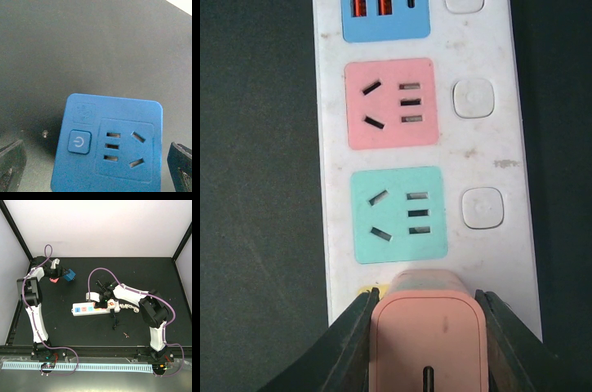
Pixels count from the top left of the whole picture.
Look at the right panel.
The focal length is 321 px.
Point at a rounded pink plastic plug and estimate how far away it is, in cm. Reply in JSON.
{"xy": [425, 351], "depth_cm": 7.4}
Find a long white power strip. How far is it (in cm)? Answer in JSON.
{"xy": [422, 147], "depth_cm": 12.0}
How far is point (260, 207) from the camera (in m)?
0.146
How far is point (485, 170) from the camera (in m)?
0.121
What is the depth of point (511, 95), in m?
0.125
